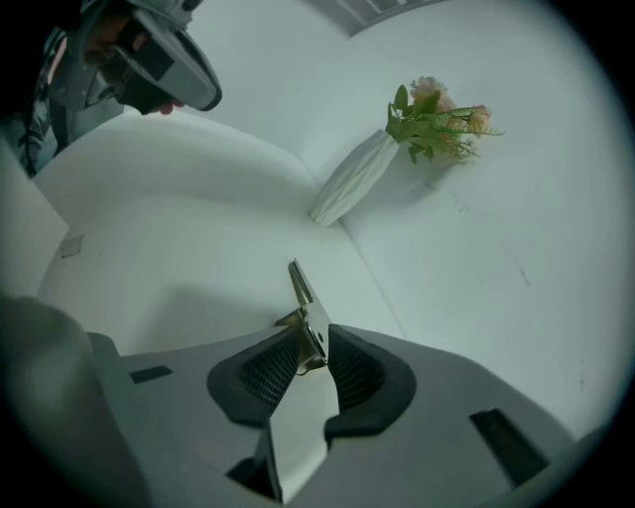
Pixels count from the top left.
More than 10 cm between the camera and the vase at (352, 180)?

Yes

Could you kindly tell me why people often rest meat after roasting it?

Resting lets the juices settle back through the meat, so less is lost when it's carved.

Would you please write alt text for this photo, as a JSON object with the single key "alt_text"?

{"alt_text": "Wide-angle view of a gripper's dark ridged fingers holding a shiny metallic object, with a white vase of pale pink flowers lying nearby."}

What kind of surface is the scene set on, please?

The scene is set on a plain, smooth white surface.

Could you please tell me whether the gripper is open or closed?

The gripper looks closed around a shiny metallic object.

